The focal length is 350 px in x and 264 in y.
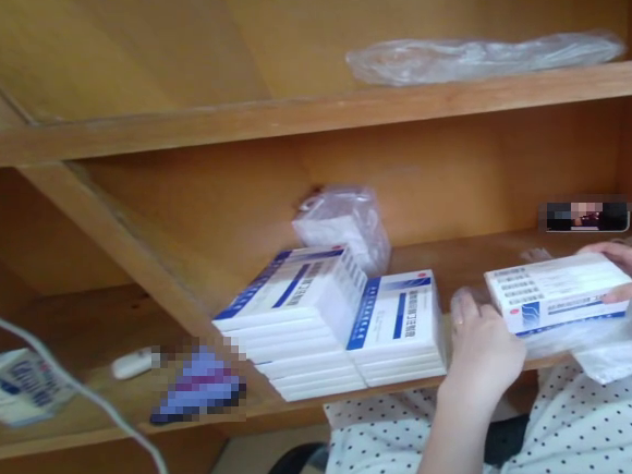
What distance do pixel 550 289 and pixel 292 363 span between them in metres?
0.259

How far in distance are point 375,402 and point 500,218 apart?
431 mm

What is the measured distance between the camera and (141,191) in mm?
320

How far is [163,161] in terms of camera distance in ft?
1.137

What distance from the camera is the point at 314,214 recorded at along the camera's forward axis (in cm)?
51.7

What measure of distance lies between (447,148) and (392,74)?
28.2 cm

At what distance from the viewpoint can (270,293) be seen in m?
0.364

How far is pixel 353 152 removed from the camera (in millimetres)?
582

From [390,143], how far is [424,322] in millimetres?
378

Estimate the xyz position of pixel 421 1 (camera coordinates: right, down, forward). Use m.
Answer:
(0.119, -0.393, 0.432)

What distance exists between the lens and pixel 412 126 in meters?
0.538

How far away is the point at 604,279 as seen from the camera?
0.285 metres

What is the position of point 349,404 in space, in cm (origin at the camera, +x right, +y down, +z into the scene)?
(4.4, 31.1, 53.6)

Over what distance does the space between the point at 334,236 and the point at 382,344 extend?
22.4cm

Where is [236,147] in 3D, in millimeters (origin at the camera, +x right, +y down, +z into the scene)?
(-74, -122, 438)

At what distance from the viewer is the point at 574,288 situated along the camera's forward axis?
290mm

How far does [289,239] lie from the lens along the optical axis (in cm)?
50.5
